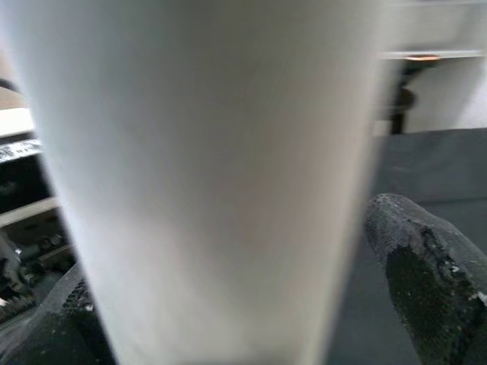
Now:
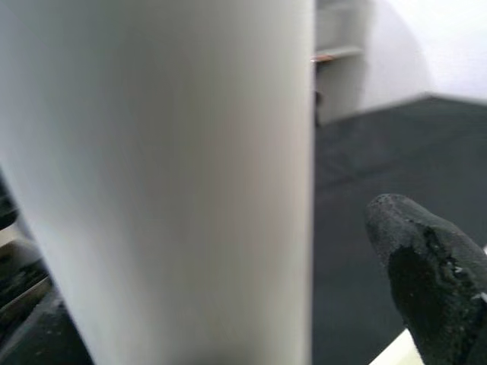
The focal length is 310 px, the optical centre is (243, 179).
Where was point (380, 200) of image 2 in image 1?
on the gripper
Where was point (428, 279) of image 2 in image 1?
on the gripper
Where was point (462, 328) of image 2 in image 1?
on the gripper
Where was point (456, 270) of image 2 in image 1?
on the gripper
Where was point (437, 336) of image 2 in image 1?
on the gripper
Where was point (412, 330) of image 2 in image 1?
on the gripper
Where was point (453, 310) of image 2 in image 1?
on the gripper
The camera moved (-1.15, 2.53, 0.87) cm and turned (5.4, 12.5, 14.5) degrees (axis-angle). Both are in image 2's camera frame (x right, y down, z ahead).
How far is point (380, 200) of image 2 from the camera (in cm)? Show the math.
In image 1: it moves with the camera, so can't triangulate
Estimated depth ~ 9.1 cm
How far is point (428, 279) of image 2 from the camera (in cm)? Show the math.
In image 1: it moves with the camera, so can't triangulate
Estimated depth ~ 6.3 cm
